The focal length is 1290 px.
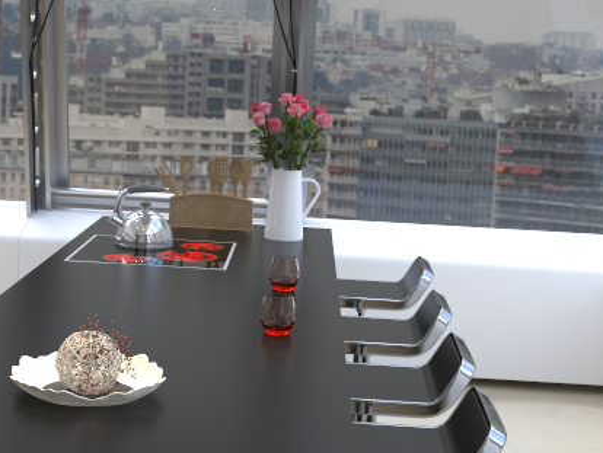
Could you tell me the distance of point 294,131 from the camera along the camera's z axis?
5189 millimetres

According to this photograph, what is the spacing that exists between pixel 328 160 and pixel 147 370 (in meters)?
3.96

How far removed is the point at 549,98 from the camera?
6602 millimetres

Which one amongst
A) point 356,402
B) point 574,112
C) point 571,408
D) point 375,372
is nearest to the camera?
point 356,402

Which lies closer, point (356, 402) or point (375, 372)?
point (356, 402)

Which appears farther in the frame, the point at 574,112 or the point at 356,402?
the point at 574,112

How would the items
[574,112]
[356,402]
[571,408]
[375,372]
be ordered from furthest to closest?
[574,112] → [571,408] → [375,372] → [356,402]

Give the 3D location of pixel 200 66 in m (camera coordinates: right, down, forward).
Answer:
(-0.52, -0.82, 6.58)

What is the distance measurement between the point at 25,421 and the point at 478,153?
4492mm

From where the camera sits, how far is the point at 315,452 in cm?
248

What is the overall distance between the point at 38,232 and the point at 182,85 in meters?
1.05

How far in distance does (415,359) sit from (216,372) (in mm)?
3530

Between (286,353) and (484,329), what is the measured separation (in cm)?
332

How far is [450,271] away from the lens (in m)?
6.41

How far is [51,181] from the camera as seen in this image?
6.67 metres

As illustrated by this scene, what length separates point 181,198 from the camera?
17.9 feet

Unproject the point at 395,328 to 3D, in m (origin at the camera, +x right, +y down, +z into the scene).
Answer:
(0.30, 0.33, 4.21)

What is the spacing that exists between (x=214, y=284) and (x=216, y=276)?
0.16m

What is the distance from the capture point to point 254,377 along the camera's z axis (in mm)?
3009

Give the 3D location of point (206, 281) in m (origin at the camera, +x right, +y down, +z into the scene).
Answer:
(-0.31, 0.18, 4.21)

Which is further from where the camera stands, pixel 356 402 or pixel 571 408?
pixel 571 408

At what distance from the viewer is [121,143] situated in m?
6.76

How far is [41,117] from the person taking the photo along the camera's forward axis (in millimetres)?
6688
